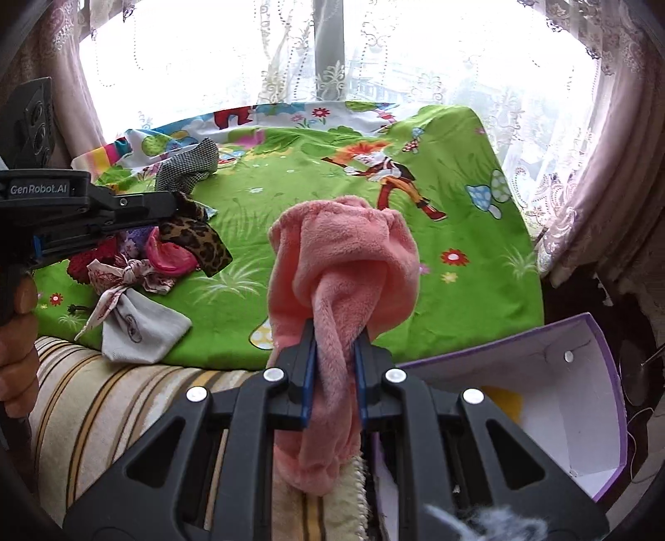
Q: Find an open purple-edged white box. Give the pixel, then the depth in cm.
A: 539,374, 26.0 centimetres
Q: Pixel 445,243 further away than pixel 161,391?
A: Yes
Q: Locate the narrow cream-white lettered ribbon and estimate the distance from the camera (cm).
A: I don't see any narrow cream-white lettered ribbon in this image.
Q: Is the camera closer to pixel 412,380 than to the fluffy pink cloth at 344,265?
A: Yes
